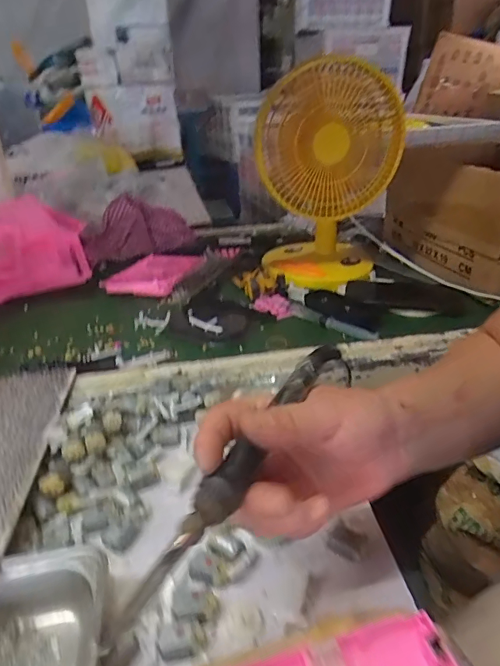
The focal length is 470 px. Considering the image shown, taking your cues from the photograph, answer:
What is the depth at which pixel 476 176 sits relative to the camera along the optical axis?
2.101 ft

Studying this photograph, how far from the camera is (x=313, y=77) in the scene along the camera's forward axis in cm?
63.4

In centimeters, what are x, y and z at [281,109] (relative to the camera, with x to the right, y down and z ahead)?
(4.3, -30.7, 64.0)

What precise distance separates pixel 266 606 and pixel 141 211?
78.8cm

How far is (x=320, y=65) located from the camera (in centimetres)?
63.2

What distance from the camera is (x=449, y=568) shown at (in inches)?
33.44

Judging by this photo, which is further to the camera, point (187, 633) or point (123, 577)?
point (123, 577)

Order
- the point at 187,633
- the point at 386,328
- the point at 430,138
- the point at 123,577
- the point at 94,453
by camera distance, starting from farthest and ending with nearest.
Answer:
the point at 430,138
the point at 386,328
the point at 94,453
the point at 123,577
the point at 187,633

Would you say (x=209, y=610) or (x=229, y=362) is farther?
(x=229, y=362)

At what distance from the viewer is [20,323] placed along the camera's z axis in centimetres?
69.4

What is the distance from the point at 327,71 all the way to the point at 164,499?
0.58m

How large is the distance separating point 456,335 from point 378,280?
0.19 meters

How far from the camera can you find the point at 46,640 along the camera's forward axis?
0.981 feet

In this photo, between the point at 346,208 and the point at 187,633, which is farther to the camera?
the point at 346,208

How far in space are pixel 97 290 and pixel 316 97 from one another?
17.91 inches

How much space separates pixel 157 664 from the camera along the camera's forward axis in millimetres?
287

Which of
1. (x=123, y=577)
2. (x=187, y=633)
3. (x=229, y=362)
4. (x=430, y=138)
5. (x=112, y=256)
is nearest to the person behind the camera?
(x=187, y=633)

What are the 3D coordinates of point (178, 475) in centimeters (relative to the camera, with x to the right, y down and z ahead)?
(-6.2, 12.4, 40.3)

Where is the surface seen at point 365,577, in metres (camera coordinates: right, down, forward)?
(0.083, 0.175, 0.333)

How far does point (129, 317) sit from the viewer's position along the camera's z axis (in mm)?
715

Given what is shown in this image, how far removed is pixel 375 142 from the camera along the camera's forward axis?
69.3 cm

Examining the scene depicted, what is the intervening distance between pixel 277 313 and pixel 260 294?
0.184 feet

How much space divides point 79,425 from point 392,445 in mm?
306
